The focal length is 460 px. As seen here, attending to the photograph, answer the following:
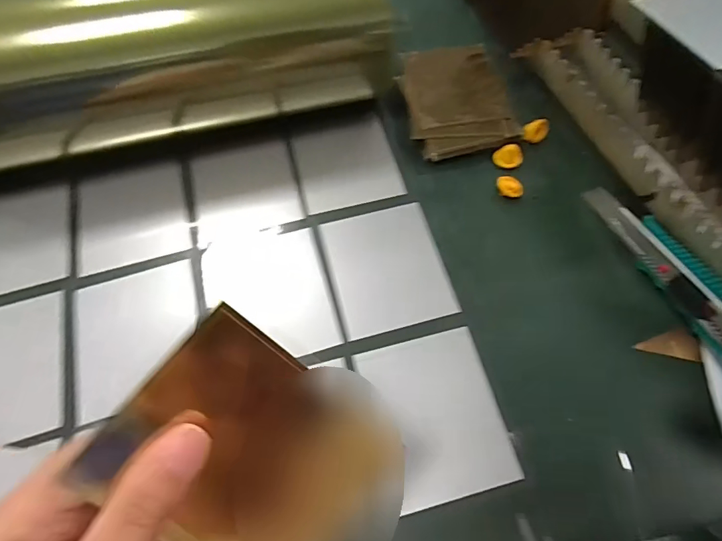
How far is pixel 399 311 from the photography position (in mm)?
320

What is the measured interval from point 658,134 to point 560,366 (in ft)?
0.640

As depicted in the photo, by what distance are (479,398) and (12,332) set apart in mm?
314

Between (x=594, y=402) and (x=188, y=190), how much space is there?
1.117 ft

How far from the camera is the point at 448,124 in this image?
380 millimetres

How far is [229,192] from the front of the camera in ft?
1.262

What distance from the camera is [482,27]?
1.517ft

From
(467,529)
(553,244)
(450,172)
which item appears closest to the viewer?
(467,529)

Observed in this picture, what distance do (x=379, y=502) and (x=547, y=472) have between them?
10.2 centimetres

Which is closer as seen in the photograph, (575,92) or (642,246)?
(642,246)

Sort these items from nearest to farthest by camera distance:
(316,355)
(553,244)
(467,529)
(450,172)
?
1. (467,529)
2. (316,355)
3. (553,244)
4. (450,172)

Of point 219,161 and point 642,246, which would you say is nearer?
point 642,246

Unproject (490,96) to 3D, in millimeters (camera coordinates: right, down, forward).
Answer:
(117, -156, 404)

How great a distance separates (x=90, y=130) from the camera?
1.287 ft

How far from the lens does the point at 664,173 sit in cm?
30.4

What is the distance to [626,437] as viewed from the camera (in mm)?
275

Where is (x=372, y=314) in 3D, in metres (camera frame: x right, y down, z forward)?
(0.009, 0.031, 0.319)

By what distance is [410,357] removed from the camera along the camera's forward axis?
0.307 m

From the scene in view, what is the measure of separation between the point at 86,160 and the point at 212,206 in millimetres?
115

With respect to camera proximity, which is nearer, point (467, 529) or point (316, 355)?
point (467, 529)

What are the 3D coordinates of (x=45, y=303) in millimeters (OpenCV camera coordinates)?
(-220, 23, 334)

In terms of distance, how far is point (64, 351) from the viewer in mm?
319
